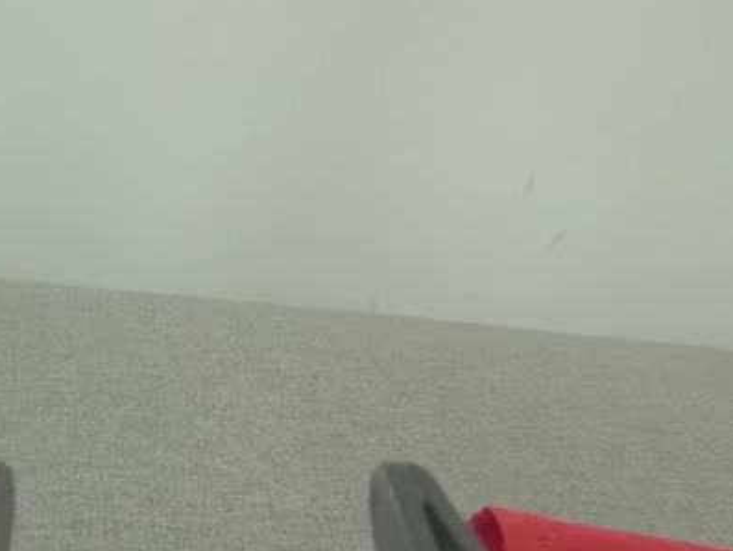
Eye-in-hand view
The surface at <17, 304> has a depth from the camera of 38.6 centimetres.
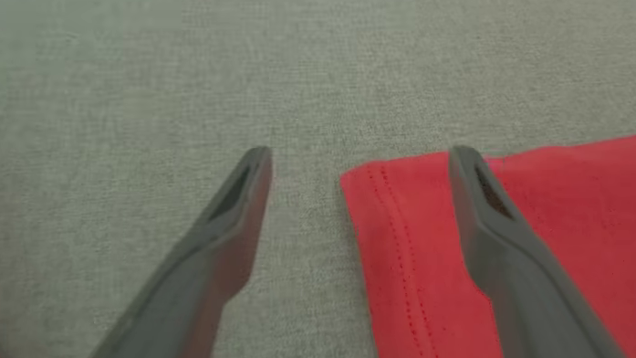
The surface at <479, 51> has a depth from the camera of 20.5 centimetres.
